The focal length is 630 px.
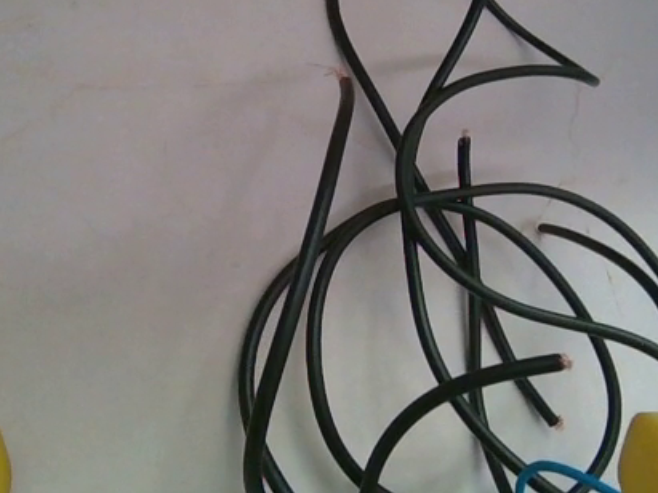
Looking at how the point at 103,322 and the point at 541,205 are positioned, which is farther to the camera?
the point at 541,205

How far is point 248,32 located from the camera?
15.4 centimetres

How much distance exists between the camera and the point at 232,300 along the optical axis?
0.433 ft

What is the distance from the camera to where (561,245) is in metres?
0.205

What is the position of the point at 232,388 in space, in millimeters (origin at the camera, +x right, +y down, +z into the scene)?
(-19, 28, 127)

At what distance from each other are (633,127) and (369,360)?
174 millimetres

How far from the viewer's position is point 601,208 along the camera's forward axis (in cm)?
21.4

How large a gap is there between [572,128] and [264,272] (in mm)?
145

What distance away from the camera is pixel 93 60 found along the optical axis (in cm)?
12.7

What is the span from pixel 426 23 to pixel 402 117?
0.132 ft

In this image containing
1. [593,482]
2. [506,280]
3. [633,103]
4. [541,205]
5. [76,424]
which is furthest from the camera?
[633,103]

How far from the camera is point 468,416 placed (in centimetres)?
14.6

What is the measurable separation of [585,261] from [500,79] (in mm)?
66

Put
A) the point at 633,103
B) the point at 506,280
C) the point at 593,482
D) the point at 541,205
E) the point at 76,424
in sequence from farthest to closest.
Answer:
the point at 633,103 → the point at 541,205 → the point at 506,280 → the point at 593,482 → the point at 76,424

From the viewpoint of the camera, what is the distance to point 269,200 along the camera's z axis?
0.144 metres

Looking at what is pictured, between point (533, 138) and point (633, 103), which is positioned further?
point (633, 103)

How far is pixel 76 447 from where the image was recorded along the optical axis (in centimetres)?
10.7

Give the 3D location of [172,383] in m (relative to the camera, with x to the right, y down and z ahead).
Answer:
(-0.030, 0.026, 0.120)

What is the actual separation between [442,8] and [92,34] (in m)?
0.120

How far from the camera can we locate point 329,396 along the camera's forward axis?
13.9 centimetres

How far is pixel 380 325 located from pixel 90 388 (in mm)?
69

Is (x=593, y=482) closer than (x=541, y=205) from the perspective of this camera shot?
Yes

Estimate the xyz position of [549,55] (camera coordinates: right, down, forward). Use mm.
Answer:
(82, -71, 233)
